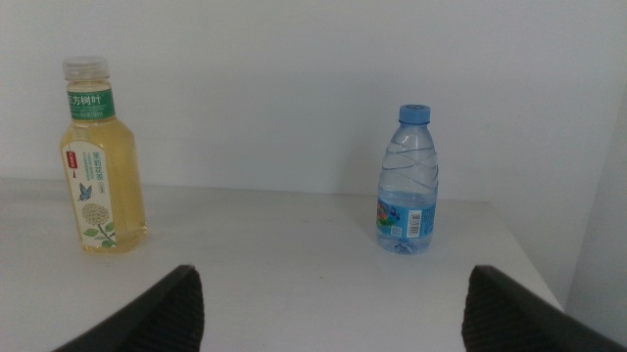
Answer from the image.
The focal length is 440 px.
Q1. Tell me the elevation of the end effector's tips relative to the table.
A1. 0.189 metres.

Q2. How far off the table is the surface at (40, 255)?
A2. 0.000 metres.

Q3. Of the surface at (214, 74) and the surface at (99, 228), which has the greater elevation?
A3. The surface at (214, 74).

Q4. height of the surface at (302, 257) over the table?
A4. 0.000 metres.

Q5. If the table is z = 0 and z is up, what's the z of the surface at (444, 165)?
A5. 0.055 metres.

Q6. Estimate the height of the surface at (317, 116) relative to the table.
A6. 0.119 metres.

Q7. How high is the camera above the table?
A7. 0.260 metres.

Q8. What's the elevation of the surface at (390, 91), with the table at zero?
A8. 0.158 metres.

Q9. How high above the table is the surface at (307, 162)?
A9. 0.048 metres.

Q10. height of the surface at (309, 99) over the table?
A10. 0.143 metres.

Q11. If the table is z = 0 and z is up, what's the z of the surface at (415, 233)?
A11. 0.031 metres.

